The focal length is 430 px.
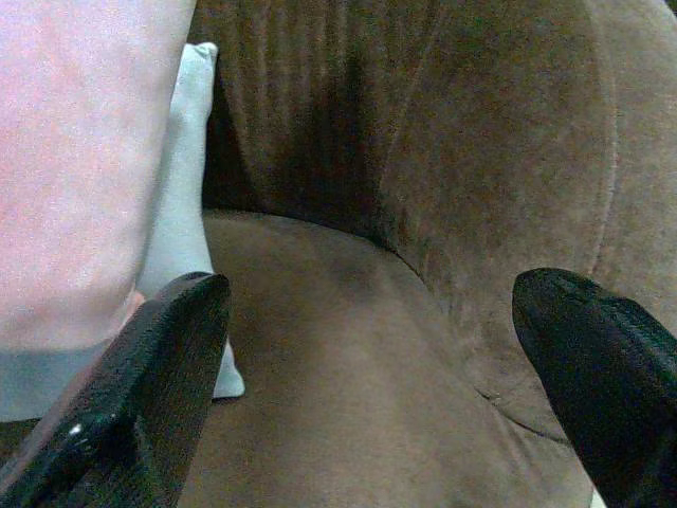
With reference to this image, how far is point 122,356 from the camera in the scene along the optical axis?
2.51 inches

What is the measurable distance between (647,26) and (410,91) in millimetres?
201

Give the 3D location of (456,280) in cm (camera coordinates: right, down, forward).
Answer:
(11.5, 3.1, 40.6)

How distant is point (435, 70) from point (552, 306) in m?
0.39

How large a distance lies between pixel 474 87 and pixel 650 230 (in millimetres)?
187

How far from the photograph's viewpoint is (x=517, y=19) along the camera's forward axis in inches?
14.14

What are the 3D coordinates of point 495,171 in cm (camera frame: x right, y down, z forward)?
(13.0, -6.2, 34.8)

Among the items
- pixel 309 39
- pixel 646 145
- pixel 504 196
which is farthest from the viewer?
pixel 309 39

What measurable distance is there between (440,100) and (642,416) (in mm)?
393

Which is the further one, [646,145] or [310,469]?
[310,469]

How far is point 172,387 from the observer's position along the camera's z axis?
6.8 centimetres

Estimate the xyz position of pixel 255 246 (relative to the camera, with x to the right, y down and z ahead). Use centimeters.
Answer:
(-10.4, -0.3, 56.5)

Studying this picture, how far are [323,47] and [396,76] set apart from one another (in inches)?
3.83

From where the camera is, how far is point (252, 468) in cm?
34.9

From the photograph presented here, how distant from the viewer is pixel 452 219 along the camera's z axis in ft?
1.33

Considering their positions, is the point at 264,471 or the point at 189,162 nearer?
the point at 264,471

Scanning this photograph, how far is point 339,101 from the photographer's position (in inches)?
19.63

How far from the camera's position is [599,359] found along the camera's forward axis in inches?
2.86

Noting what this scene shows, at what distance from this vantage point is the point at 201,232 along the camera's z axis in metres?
0.46

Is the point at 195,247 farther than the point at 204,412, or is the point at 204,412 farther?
the point at 195,247

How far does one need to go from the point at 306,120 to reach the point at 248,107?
0.08 meters

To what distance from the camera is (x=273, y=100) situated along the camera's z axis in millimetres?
532

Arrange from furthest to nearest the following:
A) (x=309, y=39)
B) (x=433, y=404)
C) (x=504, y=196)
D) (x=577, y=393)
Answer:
(x=309, y=39) > (x=433, y=404) > (x=504, y=196) > (x=577, y=393)
